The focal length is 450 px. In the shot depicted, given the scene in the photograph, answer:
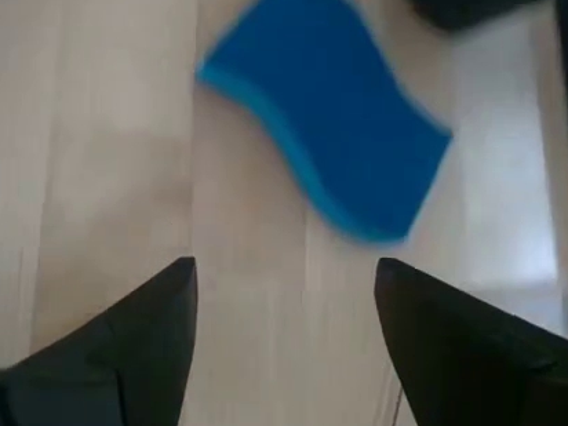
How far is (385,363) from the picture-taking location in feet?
0.63

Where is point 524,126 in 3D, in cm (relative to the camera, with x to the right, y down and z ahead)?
(13.8, -5.0, 27.1)

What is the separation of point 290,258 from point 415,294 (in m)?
0.09

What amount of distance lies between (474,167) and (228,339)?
16.2cm

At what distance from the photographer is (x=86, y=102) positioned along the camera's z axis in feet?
0.47

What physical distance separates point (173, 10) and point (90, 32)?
3.5 centimetres

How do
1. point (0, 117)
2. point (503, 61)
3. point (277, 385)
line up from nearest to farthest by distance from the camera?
point (0, 117)
point (277, 385)
point (503, 61)

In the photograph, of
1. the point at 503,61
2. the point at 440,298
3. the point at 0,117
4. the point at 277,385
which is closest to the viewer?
the point at 440,298

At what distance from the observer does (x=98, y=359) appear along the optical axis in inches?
2.30

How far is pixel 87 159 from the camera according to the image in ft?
0.46

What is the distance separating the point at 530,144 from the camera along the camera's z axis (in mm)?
271

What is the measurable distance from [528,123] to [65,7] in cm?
25.3

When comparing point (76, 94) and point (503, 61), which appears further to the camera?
point (503, 61)

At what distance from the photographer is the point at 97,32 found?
149mm

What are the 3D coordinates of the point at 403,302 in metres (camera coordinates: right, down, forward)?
(0.023, 0.018, 0.092)

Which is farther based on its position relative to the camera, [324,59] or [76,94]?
[324,59]

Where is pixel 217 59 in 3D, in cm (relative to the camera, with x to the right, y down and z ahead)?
(-2.5, -5.7, 16.3)

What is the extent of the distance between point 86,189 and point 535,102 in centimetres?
26.3

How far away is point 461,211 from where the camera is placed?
231 mm

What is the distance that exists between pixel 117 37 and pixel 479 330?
145mm

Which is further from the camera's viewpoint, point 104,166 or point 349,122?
point 349,122

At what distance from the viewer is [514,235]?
250 millimetres

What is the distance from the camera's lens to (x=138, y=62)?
0.509ft
